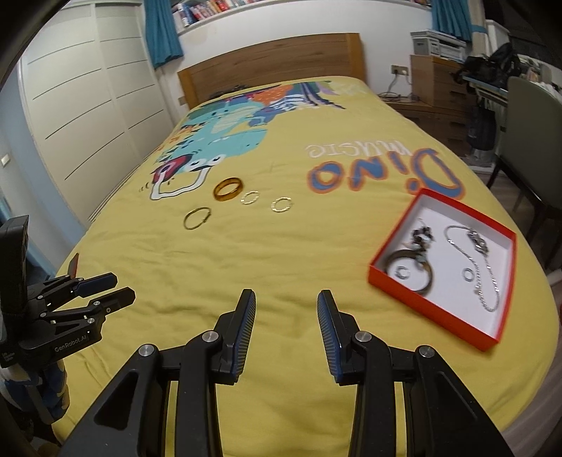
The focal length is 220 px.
Estimate depth: the point at (195, 287).
(A) 32 centimeters
(B) 144 centimeters
(C) 53 centimeters
(D) 87 centimeters

A

Which one's nearer, the point at (186, 119) or the point at (365, 87)?
(A) the point at (186, 119)
(B) the point at (365, 87)

B

Would you say the point at (431, 97) lies more than 200 centimeters from where the camera is?
(A) Yes
(B) No

B

Can you tell me which is farther away, the point at (161, 88) or the point at (301, 388)?
(A) the point at (301, 388)
(B) the point at (161, 88)

B

Please estimate how far the point at (195, 287) lies from the point at (225, 101).
(A) 147 centimeters
(B) 75 centimeters

A

So how far away from us is the point at (225, 101) in this picture?
(A) 128 centimeters
(B) 252 centimeters

A

